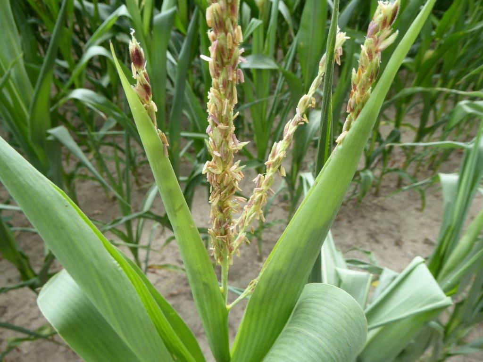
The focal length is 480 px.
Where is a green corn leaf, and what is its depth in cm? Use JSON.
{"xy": [180, 94], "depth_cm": 68.7}
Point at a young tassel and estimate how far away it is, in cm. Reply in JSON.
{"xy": [281, 152], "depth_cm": 33.4}
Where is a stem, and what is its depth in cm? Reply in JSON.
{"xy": [224, 277], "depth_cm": 38.3}
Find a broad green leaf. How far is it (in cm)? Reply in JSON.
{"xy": [406, 296], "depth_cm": 45.8}
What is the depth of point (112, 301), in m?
0.33
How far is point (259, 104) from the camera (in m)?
0.88
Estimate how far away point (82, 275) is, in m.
0.33
